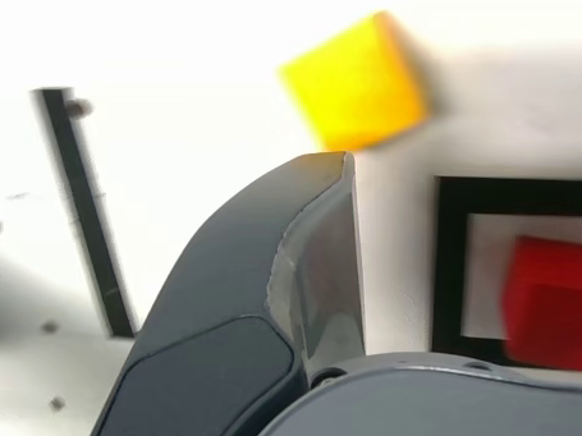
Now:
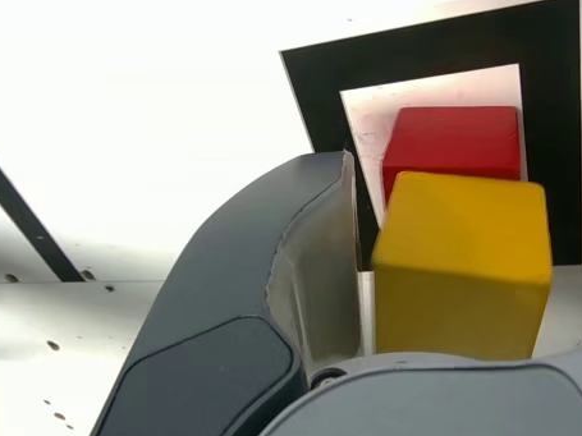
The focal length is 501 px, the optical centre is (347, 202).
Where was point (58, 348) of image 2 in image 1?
[60, 408]
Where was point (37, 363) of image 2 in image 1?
[25, 424]
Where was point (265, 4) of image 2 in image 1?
[432, 140]
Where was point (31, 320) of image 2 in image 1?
[45, 374]
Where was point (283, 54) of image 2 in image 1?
[431, 177]
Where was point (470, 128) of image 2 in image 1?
[576, 259]
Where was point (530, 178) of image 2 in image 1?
out of view
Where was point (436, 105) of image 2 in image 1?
[541, 236]
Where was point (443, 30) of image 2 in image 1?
[563, 184]
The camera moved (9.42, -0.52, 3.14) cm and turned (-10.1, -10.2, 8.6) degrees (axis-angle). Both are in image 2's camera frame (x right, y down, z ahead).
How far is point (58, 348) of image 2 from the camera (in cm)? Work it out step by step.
Match in image 1: (60, 408)
Lens distortion: small
With the camera's turn undone = (60, 408) rotated by (10.1, 10.2, -8.6) degrees = (203, 329)
Parallax in x = 203 - 58 = 145 px
Pixels from centre = 203 - 347 = -144 px
Depth = (focal length * move right - pixels from centre * move ahead) / parallax = (501 * 9.42 - (-144) * 3.14) / 145 = (4719.42 - (-452.16)) / 145 = 5171.58 / 145 = 35.7 cm
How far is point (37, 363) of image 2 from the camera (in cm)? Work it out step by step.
Match in image 1: (25, 424)
Lens distortion: small
With the camera's turn undone = (25, 424) rotated by (10.1, 10.2, -8.6) degrees = (178, 344)
Parallax in x = 178 - 37 = 141 px
Pixels from centre = 178 - 347 = -169 px
Depth = (focal length * move right - pixels from centre * move ahead) / parallax = (501 * 9.42 - (-169) * 3.14) / 141 = (4719.42 - (-530.66)) / 141 = 5250.08 / 141 = 37.2 cm
